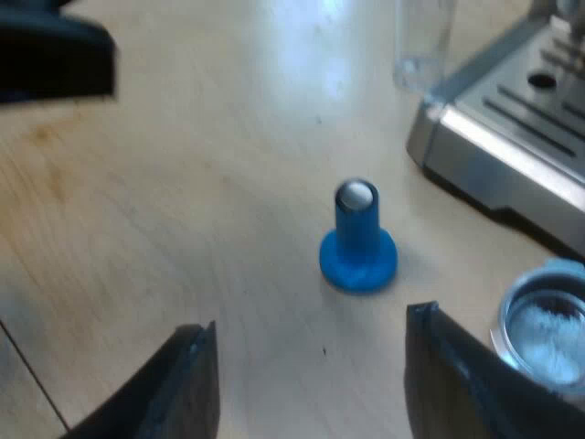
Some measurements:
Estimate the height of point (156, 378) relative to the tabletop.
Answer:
Its height is 22.9 centimeters.
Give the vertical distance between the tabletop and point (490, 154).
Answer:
Its height is 5.2 centimeters.
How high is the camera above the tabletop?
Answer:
The camera is at 31.7 centimeters.
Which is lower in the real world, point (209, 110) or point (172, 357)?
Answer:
Point (209, 110) is lower.
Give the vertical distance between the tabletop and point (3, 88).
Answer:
It's 20.6 centimeters up.
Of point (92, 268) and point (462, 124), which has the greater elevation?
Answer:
Point (462, 124) is higher.
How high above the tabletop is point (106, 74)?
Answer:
It's 20.5 centimeters up.
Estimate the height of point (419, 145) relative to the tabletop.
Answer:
It's 3.0 centimeters up.
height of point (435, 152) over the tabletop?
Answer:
Its height is 3.3 centimeters.
